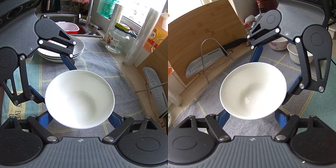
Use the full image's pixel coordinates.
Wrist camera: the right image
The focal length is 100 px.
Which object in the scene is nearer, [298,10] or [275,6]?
[298,10]

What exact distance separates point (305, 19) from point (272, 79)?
11.5 cm

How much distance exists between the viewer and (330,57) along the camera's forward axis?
82mm

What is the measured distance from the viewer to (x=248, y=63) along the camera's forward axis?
0.183m

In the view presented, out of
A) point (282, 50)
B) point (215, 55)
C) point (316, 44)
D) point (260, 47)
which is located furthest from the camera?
point (282, 50)

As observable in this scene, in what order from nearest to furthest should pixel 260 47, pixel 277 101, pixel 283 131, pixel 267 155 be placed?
pixel 267 155 < pixel 283 131 < pixel 277 101 < pixel 260 47

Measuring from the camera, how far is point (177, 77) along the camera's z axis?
333 mm

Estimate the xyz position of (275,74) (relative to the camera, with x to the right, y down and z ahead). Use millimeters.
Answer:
(41, -16, 162)

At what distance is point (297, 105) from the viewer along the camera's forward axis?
0.214 metres

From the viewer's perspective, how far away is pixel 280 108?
223mm

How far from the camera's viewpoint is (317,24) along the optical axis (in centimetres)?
8.4

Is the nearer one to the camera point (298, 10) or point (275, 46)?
point (298, 10)

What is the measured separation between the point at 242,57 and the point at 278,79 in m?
0.292

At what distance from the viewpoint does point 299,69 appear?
29.3 centimetres

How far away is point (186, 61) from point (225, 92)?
250mm

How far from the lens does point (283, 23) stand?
121 millimetres

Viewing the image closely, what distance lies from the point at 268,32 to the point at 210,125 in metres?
0.165

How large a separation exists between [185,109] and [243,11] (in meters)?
0.563

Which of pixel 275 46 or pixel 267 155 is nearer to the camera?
pixel 267 155

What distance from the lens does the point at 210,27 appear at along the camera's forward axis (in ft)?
1.028

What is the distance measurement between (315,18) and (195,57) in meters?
0.366

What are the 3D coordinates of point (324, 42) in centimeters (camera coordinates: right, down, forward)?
(8.6, -5.0, 8.4)

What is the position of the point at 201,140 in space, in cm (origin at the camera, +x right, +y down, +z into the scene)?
(-3.4, 3.7, 5.0)
